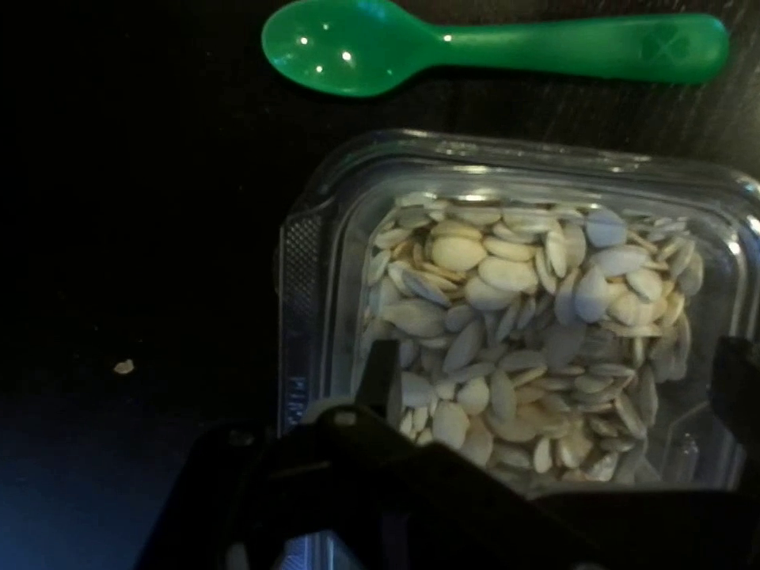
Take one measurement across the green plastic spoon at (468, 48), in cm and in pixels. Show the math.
True size ≈ 16.0 cm
Opposite edges: (263, 48), (727, 48)
Apparent size = 727 - 263 = 464 px
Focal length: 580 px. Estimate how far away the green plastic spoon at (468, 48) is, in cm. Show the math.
Depth = focal length * true size / apparent size = 580 * 16.0 / 464 = 20.0 cm
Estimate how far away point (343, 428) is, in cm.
11.2
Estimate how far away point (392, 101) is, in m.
0.213
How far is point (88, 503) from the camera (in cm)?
26.9
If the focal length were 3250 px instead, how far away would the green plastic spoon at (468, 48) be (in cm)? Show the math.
Depth = focal length * true size / apparent size = 3250 * 16.0 / 464 = 112.1 cm
